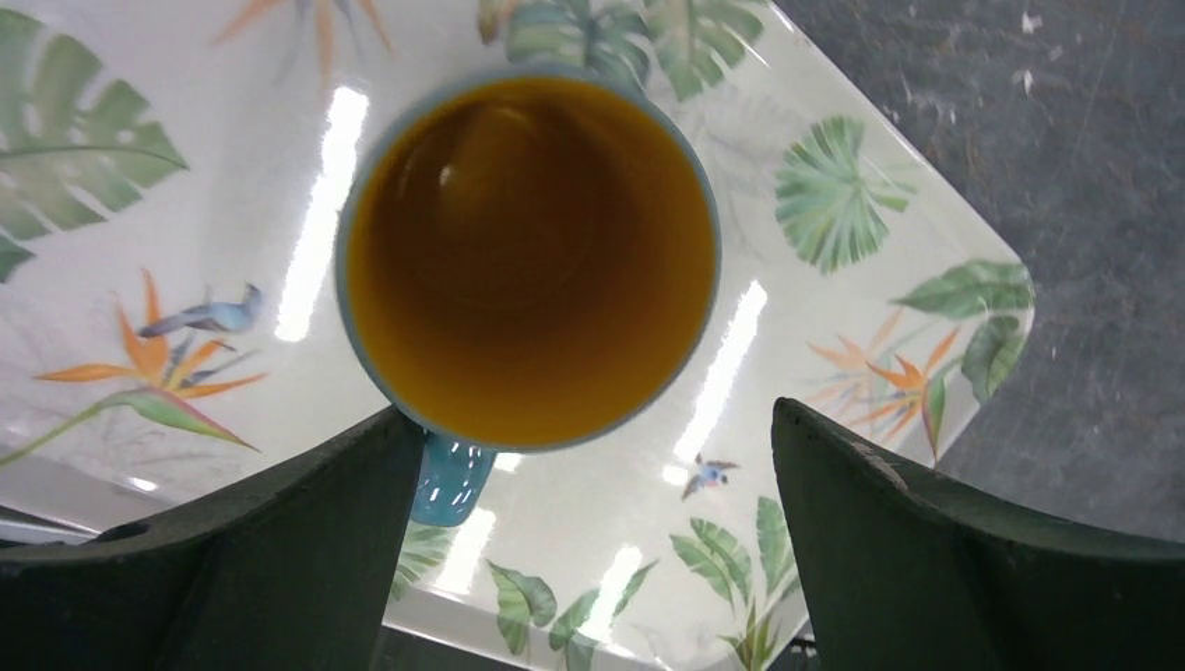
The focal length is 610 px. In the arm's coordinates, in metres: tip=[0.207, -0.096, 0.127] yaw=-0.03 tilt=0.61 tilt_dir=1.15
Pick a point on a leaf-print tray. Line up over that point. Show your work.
Leaf-print tray: at (194, 112)
Spot straight below the gripper: (536, 313)
Gap right in the picture ≈ -0.109 m
Gap up in the picture ≈ 0.074 m
Picture right, in the arm's axes = (cos(yaw), sin(yaw)) = (cos(-0.03), sin(-0.03)) = (1.000, -0.030)
Picture up, in the arm's axes = (-sin(yaw), cos(yaw)) = (0.030, 1.000)
Move = gap right · picture right + gap up · picture up = -0.109 · (1.000, -0.030) + 0.074 · (0.030, 1.000) = (-0.107, 0.077) m
Target = tip + move = (0.207, -0.096) + (-0.107, 0.077) = (0.100, -0.019) m
Distance to move = √((-0.107)² + 0.077²) = 0.132 m
Lined up to begin with (within 0.02 m)? 0.132 ≥ 0.02, so no
